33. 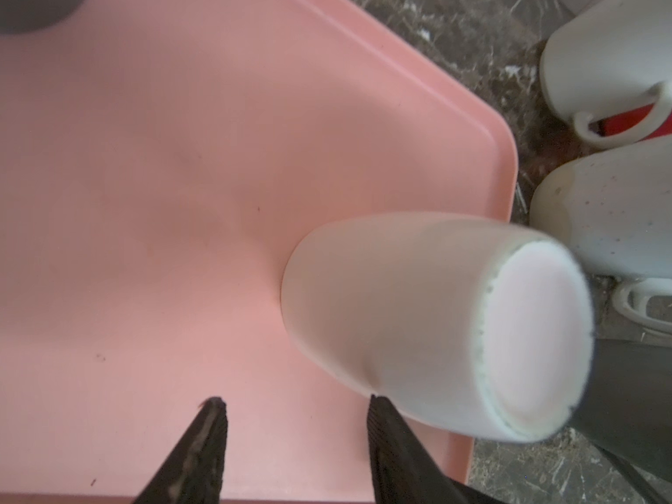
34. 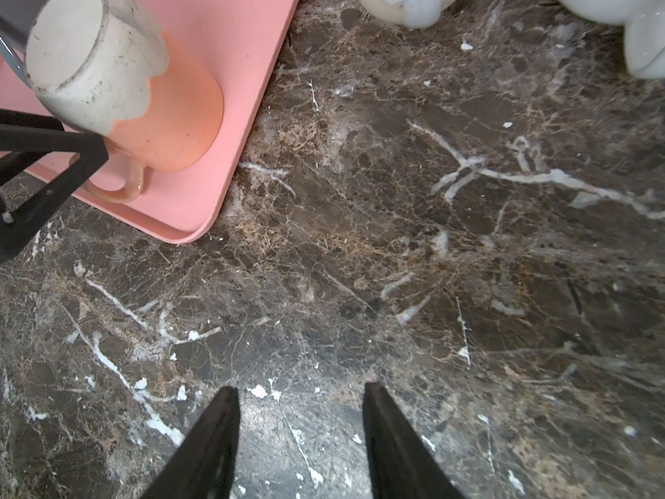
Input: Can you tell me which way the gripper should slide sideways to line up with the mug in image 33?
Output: Right.
